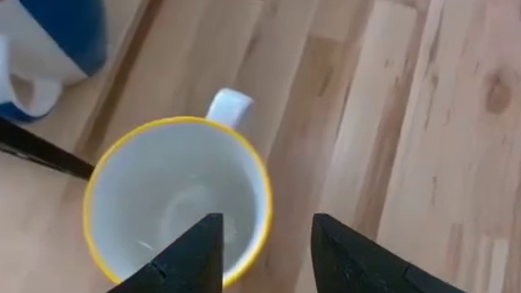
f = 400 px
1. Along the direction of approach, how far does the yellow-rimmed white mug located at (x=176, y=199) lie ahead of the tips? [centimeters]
15.9
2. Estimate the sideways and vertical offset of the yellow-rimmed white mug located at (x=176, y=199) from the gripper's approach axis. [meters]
left 0.054; down 0.065
